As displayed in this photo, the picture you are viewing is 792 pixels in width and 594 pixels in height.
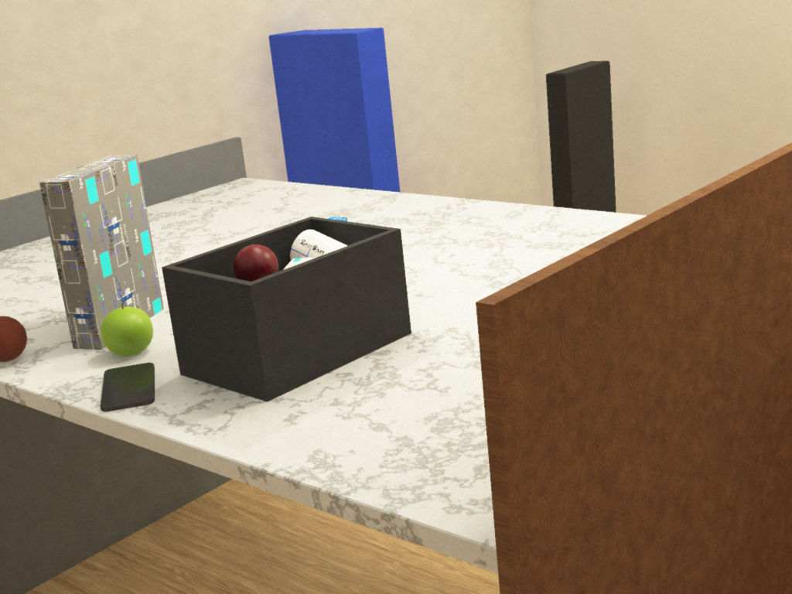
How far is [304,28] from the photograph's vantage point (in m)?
4.44

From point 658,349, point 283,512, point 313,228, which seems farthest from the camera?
point 283,512

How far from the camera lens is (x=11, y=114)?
395.7 centimetres

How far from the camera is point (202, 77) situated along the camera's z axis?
14.020 feet

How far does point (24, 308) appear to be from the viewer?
6.885 ft

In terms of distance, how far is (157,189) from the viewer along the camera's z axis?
9.360 feet

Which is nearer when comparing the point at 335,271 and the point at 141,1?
the point at 335,271

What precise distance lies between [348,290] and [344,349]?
8.7 centimetres

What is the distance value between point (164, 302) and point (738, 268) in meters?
1.06

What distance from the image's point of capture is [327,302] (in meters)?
1.61

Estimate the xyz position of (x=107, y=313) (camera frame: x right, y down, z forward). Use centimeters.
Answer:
(-47.4, 2.7, 184.8)

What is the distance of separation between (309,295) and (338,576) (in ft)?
4.08

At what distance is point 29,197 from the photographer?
2.58m

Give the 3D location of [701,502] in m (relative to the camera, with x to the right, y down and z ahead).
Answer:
(0.388, 0.261, 1.430)

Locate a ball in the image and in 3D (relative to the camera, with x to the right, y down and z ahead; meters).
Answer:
[254,263], at (-0.207, -0.049, 1.651)

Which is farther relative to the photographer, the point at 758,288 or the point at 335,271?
the point at 335,271

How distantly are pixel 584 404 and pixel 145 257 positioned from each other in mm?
1017

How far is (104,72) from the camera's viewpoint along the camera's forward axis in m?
4.08
